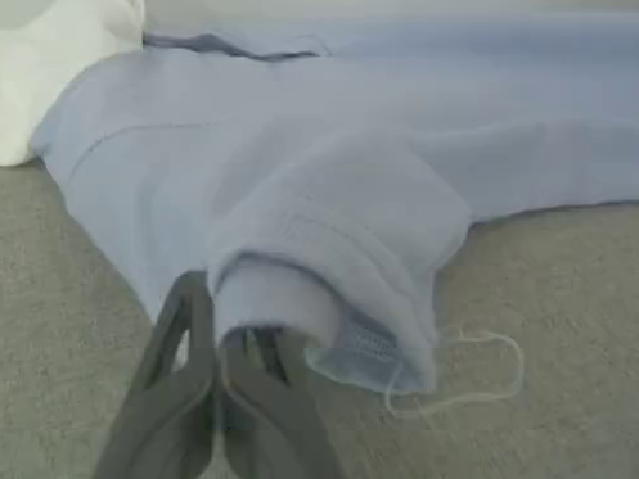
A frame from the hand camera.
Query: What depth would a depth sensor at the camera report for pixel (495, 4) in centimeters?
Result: Approx. 53.4 cm
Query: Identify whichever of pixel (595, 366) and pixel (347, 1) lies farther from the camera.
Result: Pixel (347, 1)
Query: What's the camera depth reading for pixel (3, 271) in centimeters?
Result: Approx. 21.9 cm
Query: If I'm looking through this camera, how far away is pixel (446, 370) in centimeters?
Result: Approx. 20.7 cm
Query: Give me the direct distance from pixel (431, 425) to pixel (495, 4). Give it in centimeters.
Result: Approx. 43.7 cm
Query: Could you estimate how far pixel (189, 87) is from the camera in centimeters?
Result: Approx. 27.3 cm
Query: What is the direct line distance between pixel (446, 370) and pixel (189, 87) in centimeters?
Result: Approx. 15.9 cm
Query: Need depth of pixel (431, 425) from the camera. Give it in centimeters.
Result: Approx. 19.4 cm
